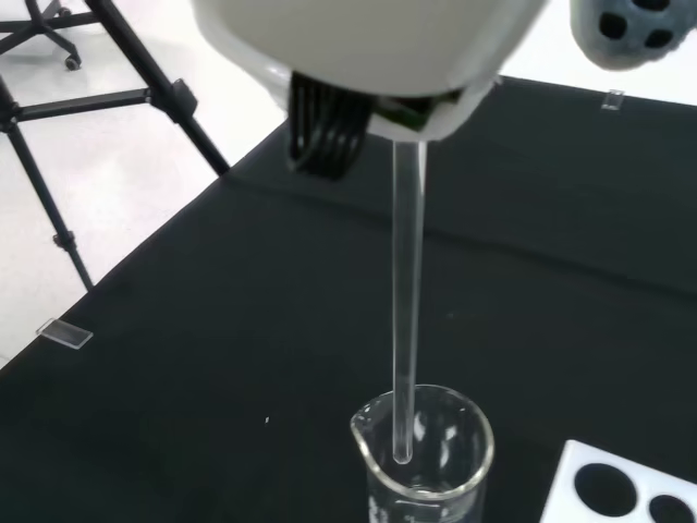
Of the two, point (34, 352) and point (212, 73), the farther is point (212, 73).
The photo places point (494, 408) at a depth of 470 millimeters.
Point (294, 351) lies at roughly 522 millimeters from the camera.
